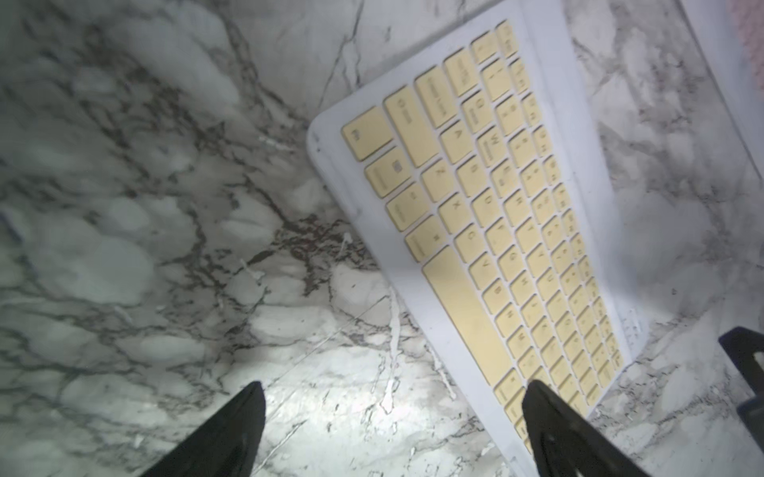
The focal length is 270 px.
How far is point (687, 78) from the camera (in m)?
0.200
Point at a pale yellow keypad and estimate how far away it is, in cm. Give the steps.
Position in the image: (367, 133)
Edges: (349, 145), (386, 121)
Size in pixels = sqrt((386 - 349)^2 + (145 - 121)^2) = 44 px
True size ≈ 1.9 cm
Distance = focal length * true size / size in pixels = 270 * 1.9 / 44 = 11.7 cm
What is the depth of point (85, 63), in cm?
7.8
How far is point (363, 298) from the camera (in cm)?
12.0
